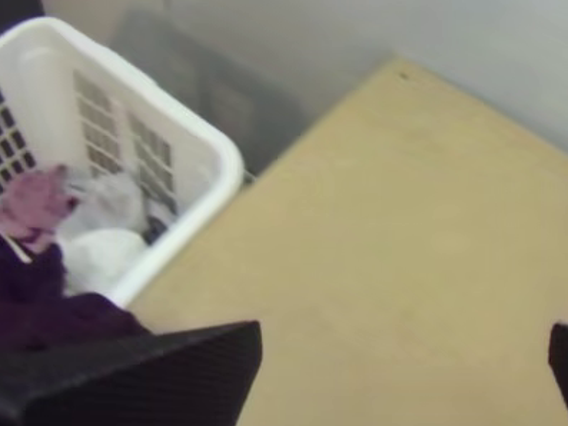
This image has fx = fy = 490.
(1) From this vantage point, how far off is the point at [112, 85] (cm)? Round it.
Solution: Around 51 cm
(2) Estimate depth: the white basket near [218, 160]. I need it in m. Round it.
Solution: Around 0.44 m
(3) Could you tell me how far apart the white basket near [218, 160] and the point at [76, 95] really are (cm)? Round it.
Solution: Around 28 cm
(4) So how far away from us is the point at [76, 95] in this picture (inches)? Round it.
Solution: Around 23 in
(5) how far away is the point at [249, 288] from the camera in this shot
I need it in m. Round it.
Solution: Around 0.36 m
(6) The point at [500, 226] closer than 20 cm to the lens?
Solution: Nope
